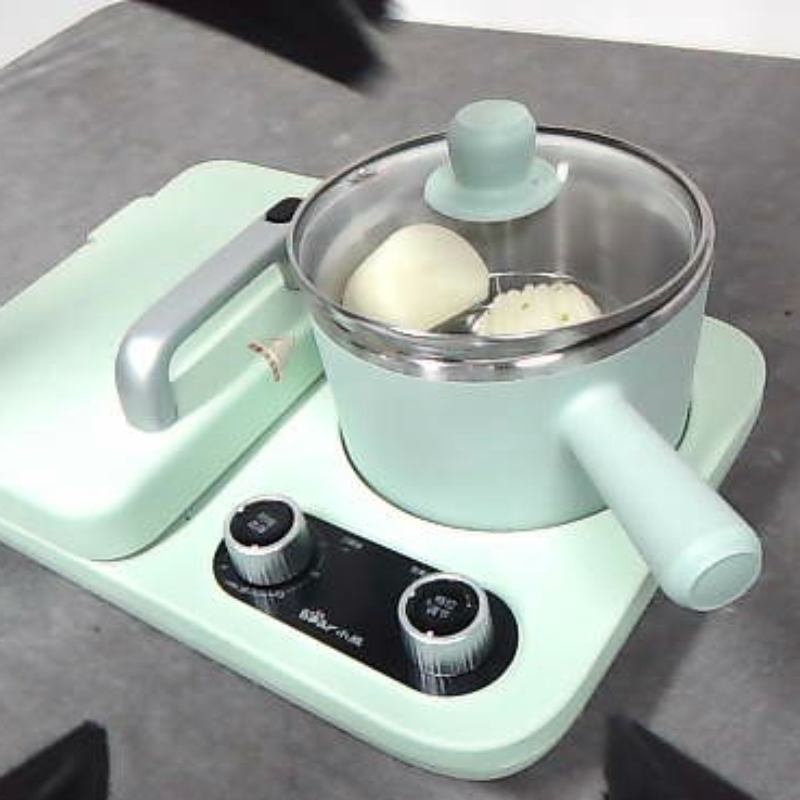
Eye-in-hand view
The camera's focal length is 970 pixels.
Going sideways, which direction moves the gripper away from the straight side handle near (662, 504): right or left?

Left.

Along the horizontal axis, is the flat mint-green rectangular griddle lid to the left of the gripper?

Yep.

in the image, relative to the flat mint-green rectangular griddle lid, is the ridged bun near (538, 308) left or right?

Right.

